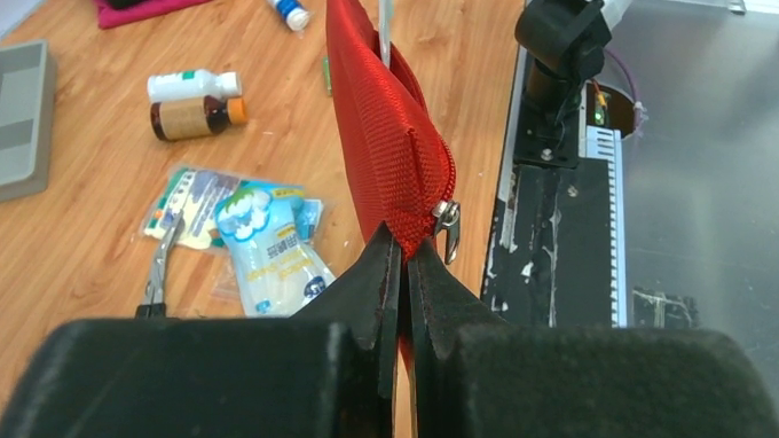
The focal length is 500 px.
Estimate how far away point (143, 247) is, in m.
0.491
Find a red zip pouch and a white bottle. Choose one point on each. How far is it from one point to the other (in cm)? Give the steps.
Red zip pouch: pixel (401, 173), depth ≈ 11.8 cm
White bottle: pixel (188, 84), depth ≈ 56.8 cm
Difference in the image plane ≈ 26.9 cm
Depth difference = 56.8 - 11.8 = 45.0 cm
Total distance = sqrt(difference in the image plane^2 + depth difference^2) = sqrt(26.9^2 + 45.0^2) = 52.4 cm
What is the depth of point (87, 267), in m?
0.479
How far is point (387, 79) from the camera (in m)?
0.133
